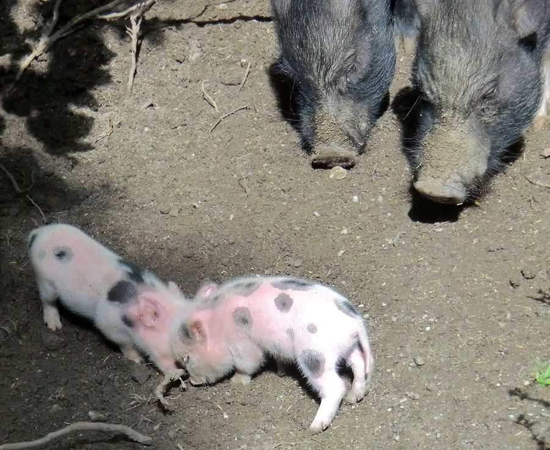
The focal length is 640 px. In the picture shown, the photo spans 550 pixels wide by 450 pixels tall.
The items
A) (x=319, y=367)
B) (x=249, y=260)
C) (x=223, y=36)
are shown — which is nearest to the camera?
(x=319, y=367)

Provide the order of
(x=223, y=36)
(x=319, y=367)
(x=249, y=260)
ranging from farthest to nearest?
(x=223, y=36) > (x=249, y=260) > (x=319, y=367)

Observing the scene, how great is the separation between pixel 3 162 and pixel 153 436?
2225 millimetres

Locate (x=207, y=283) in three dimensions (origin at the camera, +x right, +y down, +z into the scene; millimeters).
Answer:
(-410, 354, 3873)

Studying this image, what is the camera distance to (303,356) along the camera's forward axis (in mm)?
3299

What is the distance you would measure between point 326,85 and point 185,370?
6.42 ft

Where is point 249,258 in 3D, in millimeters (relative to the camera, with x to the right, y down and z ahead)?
(-159, 209, 4008)

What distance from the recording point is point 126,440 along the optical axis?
3.42m

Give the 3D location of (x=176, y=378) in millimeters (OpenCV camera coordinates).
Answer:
(-556, 872, 3621)

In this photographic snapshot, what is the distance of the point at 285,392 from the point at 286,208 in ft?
3.89

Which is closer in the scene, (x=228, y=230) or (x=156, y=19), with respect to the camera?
(x=228, y=230)

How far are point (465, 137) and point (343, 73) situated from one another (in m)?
0.88

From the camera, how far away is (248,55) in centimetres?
478

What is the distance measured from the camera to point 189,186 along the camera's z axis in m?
4.35

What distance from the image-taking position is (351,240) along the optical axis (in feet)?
13.0

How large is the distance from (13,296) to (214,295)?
1311 mm

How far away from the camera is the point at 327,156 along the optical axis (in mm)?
4094

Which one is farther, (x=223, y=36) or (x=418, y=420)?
(x=223, y=36)

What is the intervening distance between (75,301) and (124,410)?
2.34 feet

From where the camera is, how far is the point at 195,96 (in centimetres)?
468

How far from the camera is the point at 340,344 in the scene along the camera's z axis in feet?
10.7

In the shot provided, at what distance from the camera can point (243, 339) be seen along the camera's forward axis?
11.5ft
